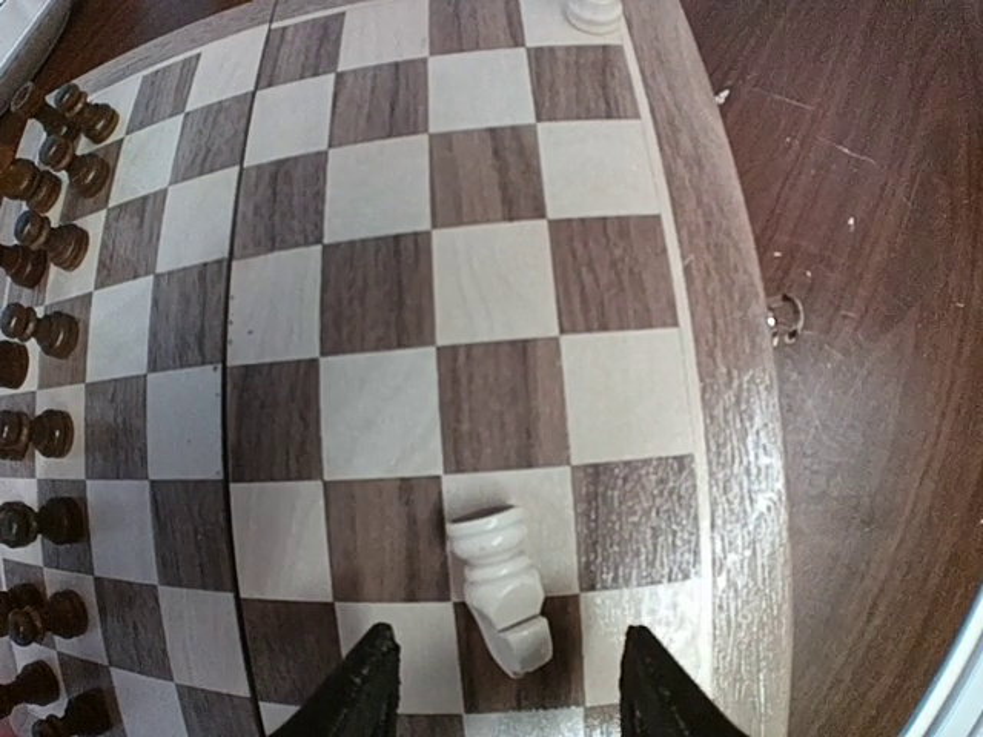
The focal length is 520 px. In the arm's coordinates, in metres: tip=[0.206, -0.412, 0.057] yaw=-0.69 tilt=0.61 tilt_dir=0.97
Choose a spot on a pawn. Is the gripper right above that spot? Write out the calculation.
Pawn: pixel (56, 330)
Spot straight below the gripper: (513, 638)
Gap right in the image ≈ -0.146 m
Gap up in the image ≈ 0.073 m
Image right, in the arm's axes = (cos(yaw), sin(yaw)) = (cos(-0.69), sin(-0.69)) = (0.771, -0.637)
Image up, in the arm's axes = (-sin(yaw), cos(yaw)) = (0.637, 0.771)
Move = gap right * image right + gap up * image up = -0.146 * (0.771, -0.637) + 0.073 * (0.637, 0.771) = (-0.066, 0.149) m
New position = tip + move = (0.206, -0.412) + (-0.066, 0.149) = (0.140, -0.263) m
Distance to move = sqrt((-0.066)^2 + 0.149^2) = 0.163 m
Lined up (within 0.02 m)? 0.163 >= 0.02, so no
